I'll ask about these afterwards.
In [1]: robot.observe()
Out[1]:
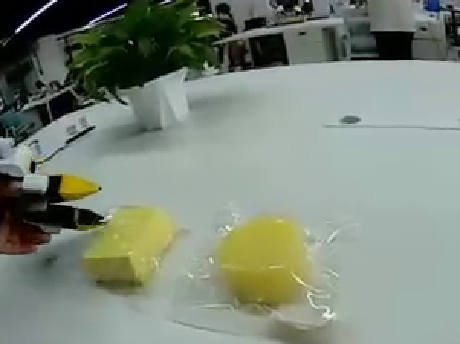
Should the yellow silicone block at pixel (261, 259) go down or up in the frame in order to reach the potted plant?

Up

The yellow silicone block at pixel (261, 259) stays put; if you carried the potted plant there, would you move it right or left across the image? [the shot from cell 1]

Right

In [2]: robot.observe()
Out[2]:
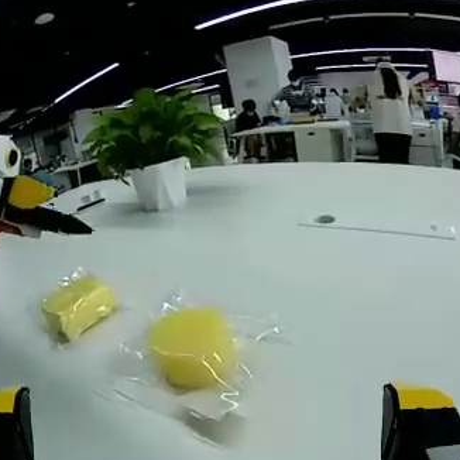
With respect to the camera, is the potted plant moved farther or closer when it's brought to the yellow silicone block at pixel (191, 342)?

Closer

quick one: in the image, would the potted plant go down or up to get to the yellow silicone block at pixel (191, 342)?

Down

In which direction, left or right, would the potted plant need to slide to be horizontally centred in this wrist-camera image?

Right

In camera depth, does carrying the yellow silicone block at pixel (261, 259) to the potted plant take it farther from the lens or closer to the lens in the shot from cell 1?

Farther

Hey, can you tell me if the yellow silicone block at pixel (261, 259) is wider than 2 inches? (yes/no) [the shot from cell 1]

Yes

